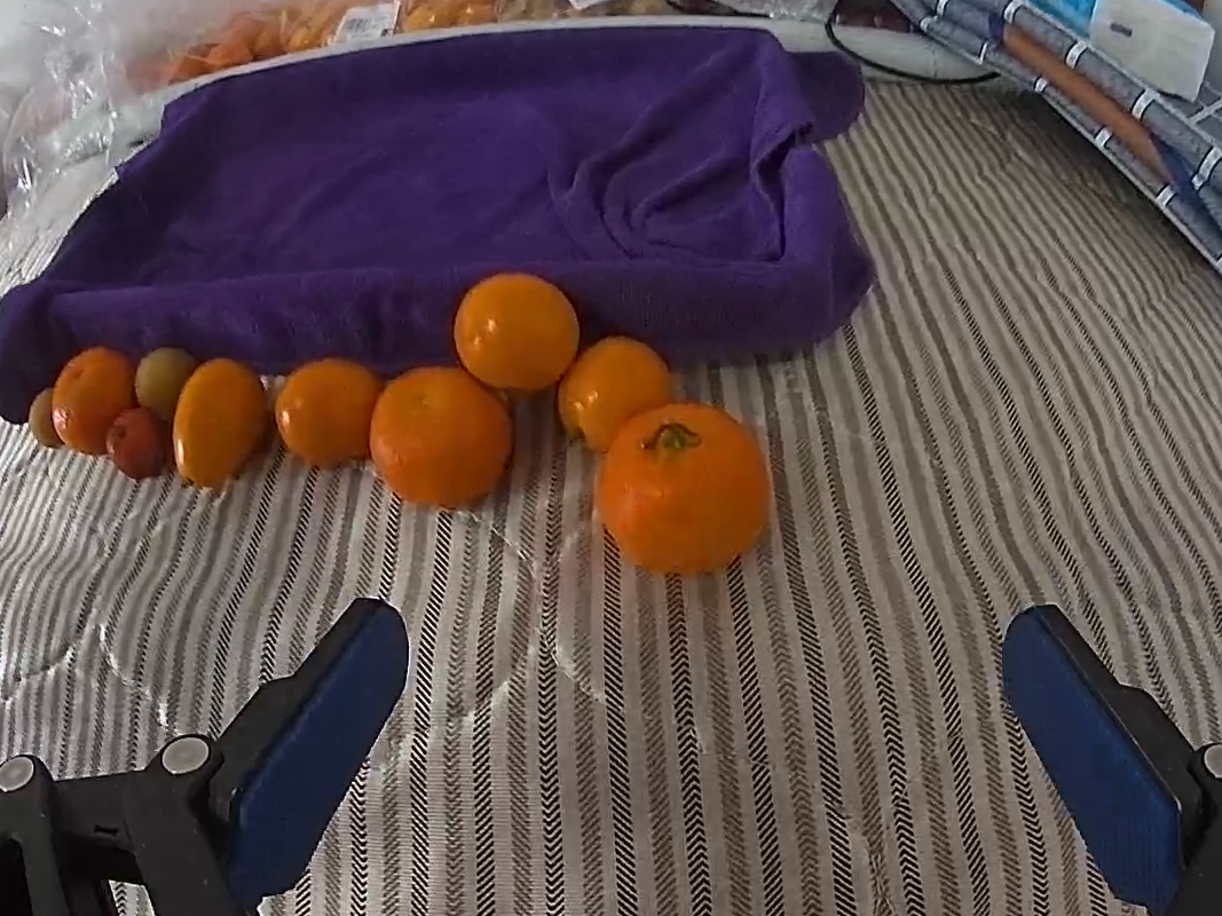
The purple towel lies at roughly 0.278 metres from the camera.
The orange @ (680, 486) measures 0.041 metres across.
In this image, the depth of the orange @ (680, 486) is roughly 0.161 metres.
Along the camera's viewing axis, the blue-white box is 0.313 metres out.
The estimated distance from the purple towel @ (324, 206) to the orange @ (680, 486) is 0.230 metres.
